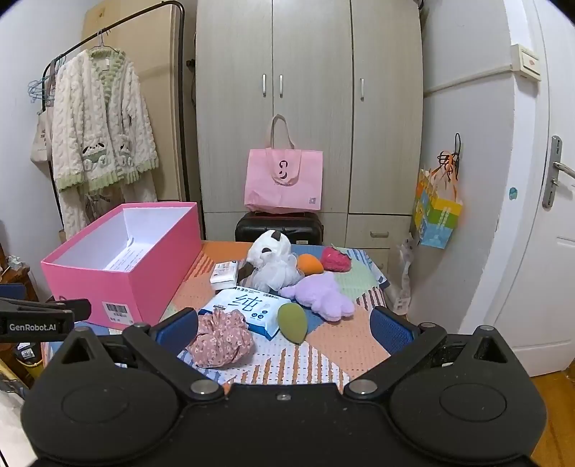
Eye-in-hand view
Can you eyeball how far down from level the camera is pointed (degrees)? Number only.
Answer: 23
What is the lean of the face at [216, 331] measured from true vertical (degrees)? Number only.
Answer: 74
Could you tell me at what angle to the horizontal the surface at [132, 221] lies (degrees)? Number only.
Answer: 90
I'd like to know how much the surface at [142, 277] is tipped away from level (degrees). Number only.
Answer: 89
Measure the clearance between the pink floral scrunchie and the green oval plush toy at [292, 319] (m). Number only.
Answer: 0.047
